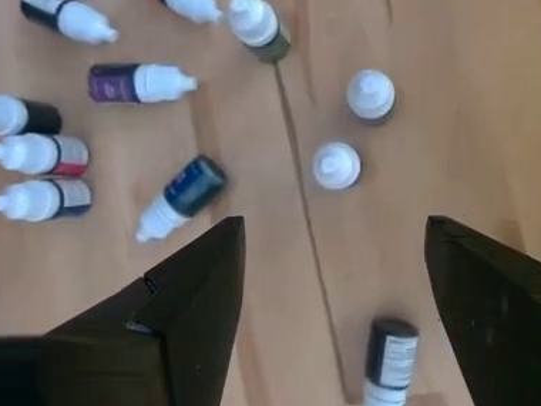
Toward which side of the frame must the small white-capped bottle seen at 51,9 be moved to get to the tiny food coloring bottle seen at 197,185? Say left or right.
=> right
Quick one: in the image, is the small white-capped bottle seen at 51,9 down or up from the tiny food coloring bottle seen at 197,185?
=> up
